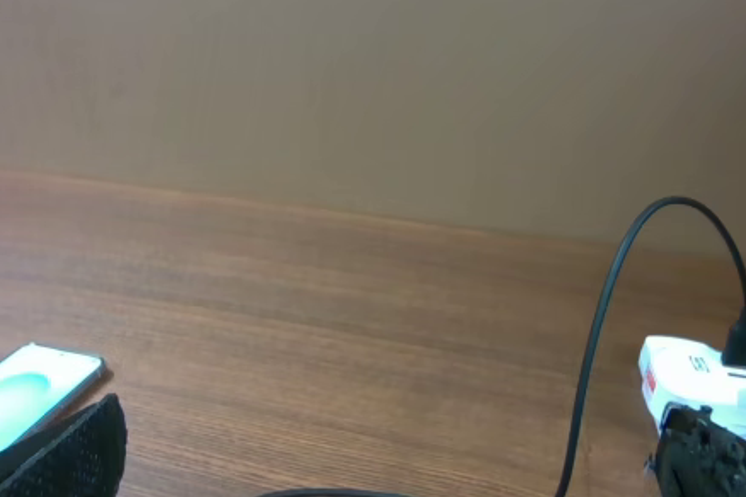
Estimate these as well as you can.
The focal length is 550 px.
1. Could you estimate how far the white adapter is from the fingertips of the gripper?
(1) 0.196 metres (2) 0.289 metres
(2) 0.289 metres
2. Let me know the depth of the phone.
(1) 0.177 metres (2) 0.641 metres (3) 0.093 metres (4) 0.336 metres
(4) 0.336 metres
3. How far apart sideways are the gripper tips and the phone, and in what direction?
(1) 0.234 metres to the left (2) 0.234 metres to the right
(1) 0.234 metres to the left
